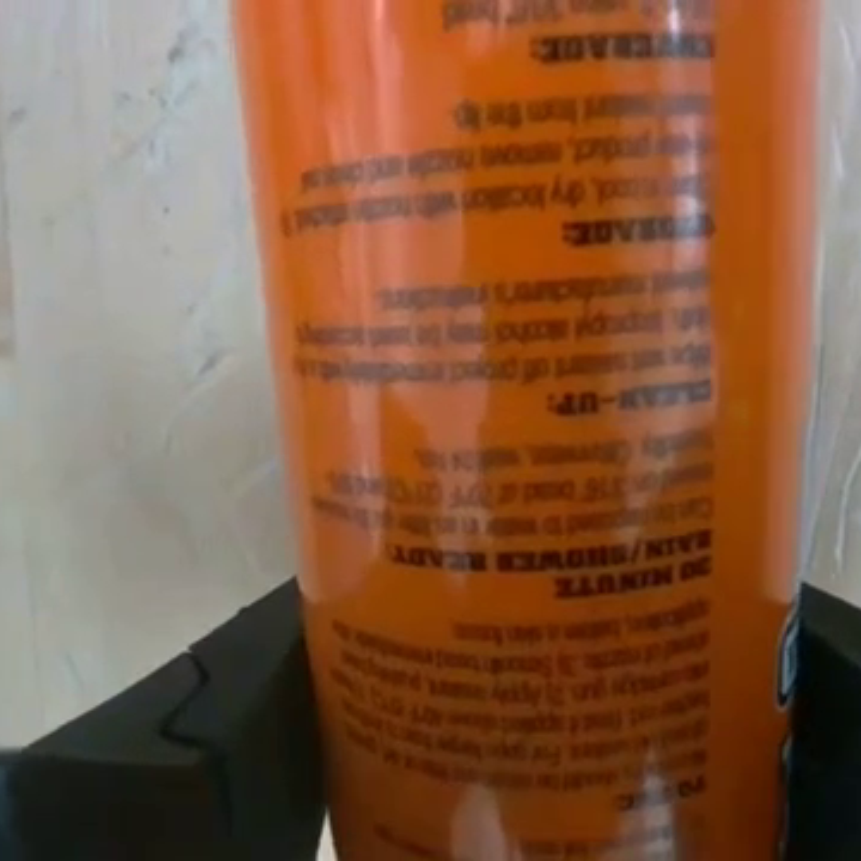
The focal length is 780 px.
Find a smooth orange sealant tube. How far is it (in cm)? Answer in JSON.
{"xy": [534, 156], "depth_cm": 5.5}
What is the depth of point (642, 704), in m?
0.06
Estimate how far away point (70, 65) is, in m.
0.08
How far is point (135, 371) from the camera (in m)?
0.09
